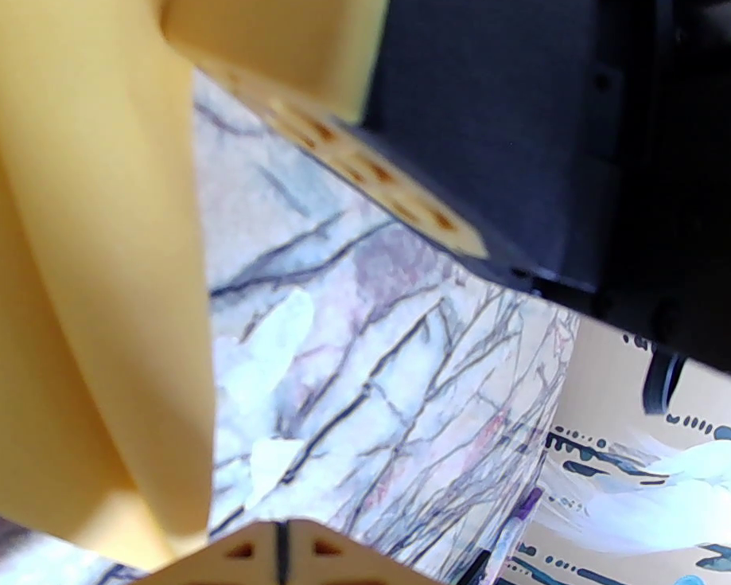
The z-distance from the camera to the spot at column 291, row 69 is 2.4 in.
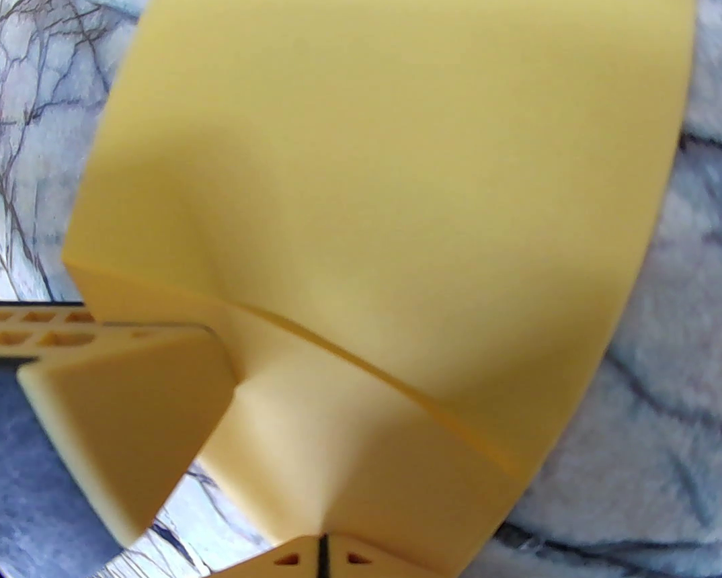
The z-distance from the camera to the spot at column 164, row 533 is 5.3 in.
